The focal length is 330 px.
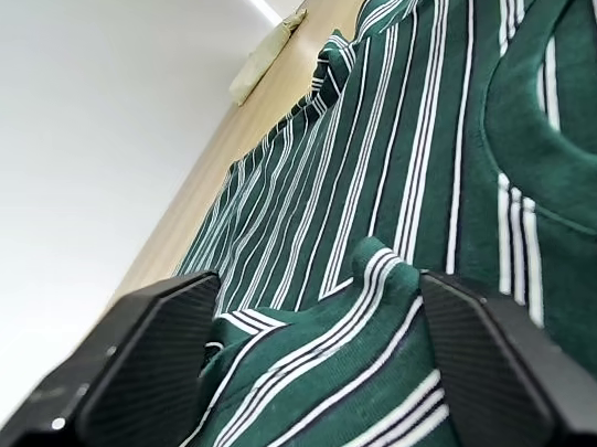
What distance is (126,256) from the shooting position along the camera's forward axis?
2.216ft

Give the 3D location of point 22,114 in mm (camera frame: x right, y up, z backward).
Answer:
(-474, 187, -608)

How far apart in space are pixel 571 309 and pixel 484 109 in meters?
0.08

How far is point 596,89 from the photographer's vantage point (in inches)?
3.76

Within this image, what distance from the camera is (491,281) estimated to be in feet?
0.30

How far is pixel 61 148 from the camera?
0.64 m

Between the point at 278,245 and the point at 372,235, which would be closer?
the point at 372,235

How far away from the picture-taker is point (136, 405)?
0.06m

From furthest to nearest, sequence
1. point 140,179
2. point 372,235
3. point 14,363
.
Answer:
point 140,179 > point 14,363 > point 372,235

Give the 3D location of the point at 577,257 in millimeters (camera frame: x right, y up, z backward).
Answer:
(66, -8, -76)

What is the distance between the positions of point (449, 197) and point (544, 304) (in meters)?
0.05

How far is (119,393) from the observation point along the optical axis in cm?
5.7

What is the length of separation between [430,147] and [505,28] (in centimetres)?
5.9

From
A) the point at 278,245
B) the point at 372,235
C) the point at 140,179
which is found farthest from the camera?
the point at 140,179

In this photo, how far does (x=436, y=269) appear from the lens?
0.11 meters

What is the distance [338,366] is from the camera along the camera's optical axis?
0.10 m

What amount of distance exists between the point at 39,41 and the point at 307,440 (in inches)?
32.14

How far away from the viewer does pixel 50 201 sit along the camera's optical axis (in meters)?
0.61

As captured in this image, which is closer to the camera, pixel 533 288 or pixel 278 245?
pixel 533 288

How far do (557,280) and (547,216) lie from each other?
0.02 metres

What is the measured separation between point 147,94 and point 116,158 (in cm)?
16.2

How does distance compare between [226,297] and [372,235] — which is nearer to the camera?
[372,235]

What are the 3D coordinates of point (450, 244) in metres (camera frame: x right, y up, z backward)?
(0.051, -0.007, -0.109)
